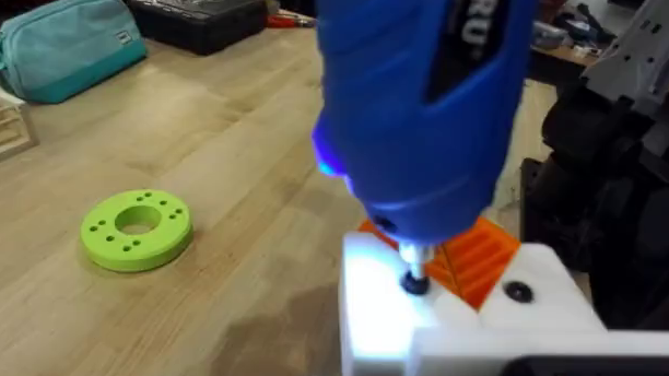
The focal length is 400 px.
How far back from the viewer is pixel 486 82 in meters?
0.09

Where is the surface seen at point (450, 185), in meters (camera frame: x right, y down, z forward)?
(0.033, -0.001, 0.112)

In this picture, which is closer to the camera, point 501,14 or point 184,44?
point 501,14

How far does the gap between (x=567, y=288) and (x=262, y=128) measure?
1.574ft

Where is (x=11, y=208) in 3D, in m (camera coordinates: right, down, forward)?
(-0.295, 0.018, 0.357)

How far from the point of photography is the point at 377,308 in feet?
0.31

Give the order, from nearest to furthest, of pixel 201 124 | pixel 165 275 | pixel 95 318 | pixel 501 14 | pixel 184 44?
pixel 501 14, pixel 95 318, pixel 165 275, pixel 201 124, pixel 184 44

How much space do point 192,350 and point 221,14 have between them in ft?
2.00

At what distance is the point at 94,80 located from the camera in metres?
0.55

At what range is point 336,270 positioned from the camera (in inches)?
14.38

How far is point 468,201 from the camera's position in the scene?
120 millimetres

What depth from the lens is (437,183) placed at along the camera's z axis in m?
0.11

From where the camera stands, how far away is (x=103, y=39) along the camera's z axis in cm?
56.6

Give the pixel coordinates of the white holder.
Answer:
(460, 327)

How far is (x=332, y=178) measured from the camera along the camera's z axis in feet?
1.56

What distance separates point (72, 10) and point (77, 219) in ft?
1.08

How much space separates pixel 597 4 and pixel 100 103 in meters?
2.21

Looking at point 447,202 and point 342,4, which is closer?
point 342,4
